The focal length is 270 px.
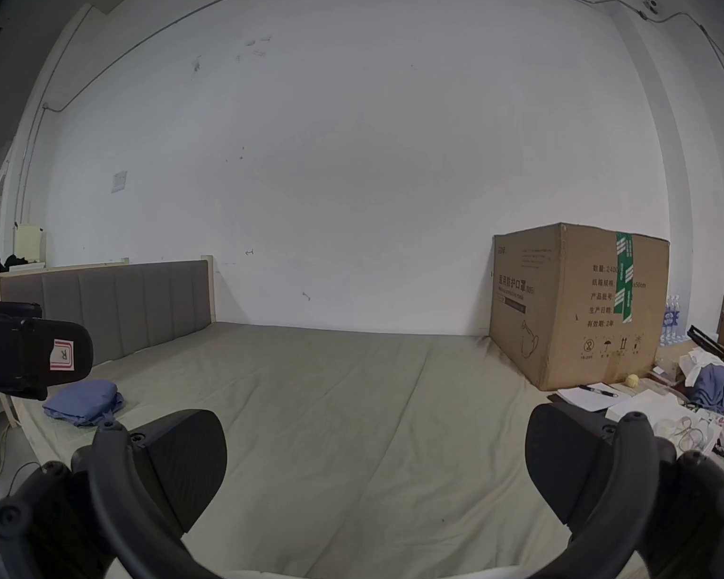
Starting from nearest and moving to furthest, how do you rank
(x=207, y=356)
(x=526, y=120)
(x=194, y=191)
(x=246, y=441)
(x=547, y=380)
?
1. (x=246, y=441)
2. (x=547, y=380)
3. (x=207, y=356)
4. (x=526, y=120)
5. (x=194, y=191)

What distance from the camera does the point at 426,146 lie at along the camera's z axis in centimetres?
118.9

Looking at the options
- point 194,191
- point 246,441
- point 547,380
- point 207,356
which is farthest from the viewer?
point 194,191

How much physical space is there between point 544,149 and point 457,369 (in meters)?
1.23

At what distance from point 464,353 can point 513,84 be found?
147.9 centimetres

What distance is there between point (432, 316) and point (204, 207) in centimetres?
143.5

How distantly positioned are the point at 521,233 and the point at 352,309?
849 mm

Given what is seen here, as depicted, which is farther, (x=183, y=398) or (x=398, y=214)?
(x=398, y=214)

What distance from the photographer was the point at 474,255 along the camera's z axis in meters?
1.23

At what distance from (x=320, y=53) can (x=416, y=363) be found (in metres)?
1.75

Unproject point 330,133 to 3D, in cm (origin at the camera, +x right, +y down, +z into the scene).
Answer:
(-17.1, -81.0, 124.3)

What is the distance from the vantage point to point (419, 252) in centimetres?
126.1

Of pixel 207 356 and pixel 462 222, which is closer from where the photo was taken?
pixel 207 356

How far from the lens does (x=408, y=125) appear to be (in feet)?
3.89

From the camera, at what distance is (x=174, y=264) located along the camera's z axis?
1.10 meters

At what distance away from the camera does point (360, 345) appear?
3.645 ft

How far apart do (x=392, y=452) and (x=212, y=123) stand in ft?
6.23

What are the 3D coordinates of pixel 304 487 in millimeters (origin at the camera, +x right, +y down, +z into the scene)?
(-98, 326, 362)

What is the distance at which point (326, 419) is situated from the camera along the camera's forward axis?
0.57m

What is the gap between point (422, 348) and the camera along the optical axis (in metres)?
1.07

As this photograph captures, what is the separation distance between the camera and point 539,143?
109.1 centimetres

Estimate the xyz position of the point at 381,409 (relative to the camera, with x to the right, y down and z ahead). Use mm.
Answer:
(46, 294, 620)

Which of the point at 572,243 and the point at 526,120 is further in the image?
the point at 526,120
